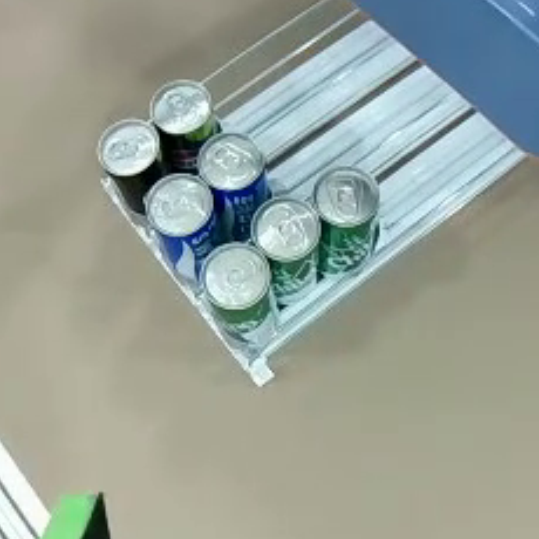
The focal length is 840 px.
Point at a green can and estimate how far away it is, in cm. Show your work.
Pixel: (237, 275)
Endpoints: (205, 292), (270, 292)
Size in the image = 270 − 205 = 65 px
Actual size ≈ 4.8 cm
Distance from the camera = focal length × actual size / size in the image = 840 × 4.8 / 65 = 62.0 cm
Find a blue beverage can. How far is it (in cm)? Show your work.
Pixel: (179, 205)
Endpoints: (160, 239), (214, 215)
Size in the image = √((214 − 160)² + (239 − 215)²) = 59 px
Actual size ≈ 4.5 cm
Distance from the camera = focal length × actual size / size in the image = 840 × 4.5 / 59 = 64.1 cm
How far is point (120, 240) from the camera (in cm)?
77.9
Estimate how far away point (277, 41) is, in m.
0.842
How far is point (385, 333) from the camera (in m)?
0.747
